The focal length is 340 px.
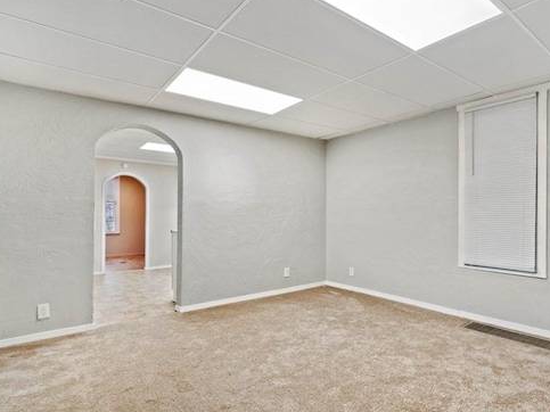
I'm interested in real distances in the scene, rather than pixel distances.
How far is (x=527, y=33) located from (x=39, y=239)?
4.29 meters

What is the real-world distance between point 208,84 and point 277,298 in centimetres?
285

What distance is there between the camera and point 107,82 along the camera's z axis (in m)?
3.23

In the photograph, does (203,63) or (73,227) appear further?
(73,227)

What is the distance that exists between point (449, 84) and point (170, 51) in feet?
8.04

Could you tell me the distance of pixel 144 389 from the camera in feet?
7.52

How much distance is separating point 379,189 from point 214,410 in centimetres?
354

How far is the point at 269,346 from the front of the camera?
9.79 ft

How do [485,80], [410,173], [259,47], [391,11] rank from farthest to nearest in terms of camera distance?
[410,173] > [485,80] > [259,47] > [391,11]

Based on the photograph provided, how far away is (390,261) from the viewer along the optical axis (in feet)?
14.8

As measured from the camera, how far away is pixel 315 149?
17.9ft

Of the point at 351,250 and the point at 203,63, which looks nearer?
the point at 203,63

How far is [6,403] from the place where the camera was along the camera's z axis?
2.18 meters

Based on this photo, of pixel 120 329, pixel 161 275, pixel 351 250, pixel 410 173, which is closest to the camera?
pixel 120 329

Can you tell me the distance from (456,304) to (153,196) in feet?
21.5

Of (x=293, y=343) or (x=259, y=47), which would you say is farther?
(x=293, y=343)

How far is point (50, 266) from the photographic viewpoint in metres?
3.38

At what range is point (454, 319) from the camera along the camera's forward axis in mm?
3576

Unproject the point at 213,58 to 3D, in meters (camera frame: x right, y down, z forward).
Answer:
(-0.46, -1.13, 2.72)

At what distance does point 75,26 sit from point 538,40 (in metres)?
3.09

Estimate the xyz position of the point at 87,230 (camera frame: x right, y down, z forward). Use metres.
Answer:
(-1.86, 0.25, 3.57)

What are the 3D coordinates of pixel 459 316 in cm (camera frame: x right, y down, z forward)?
(208, 125, 364)

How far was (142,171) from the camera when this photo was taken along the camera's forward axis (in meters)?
7.83
